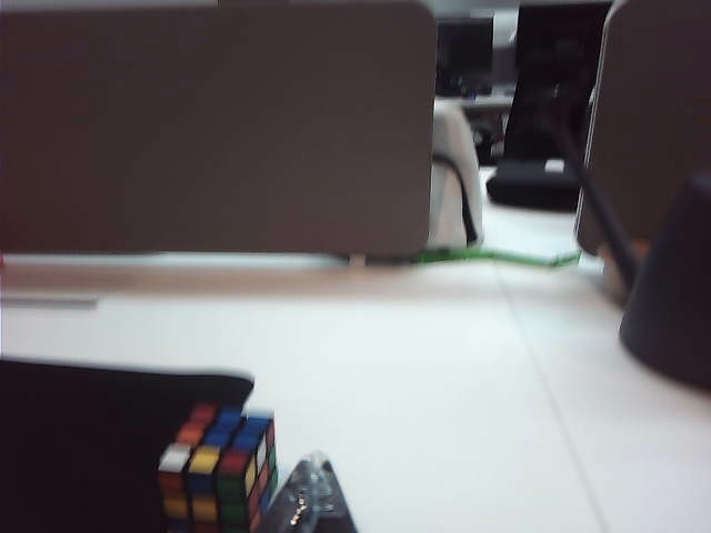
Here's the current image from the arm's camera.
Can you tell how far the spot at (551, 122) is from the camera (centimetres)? It's about 63.2 centimetres away.
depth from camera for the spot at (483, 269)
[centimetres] I'd say 73.7 centimetres.
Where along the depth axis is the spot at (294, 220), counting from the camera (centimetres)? Depth: 71.5 centimetres.
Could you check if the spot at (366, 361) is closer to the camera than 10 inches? no
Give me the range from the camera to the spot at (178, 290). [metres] 0.678 metres or so.
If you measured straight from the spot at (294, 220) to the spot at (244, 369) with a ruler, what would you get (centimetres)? Straight line: 26.9 centimetres.
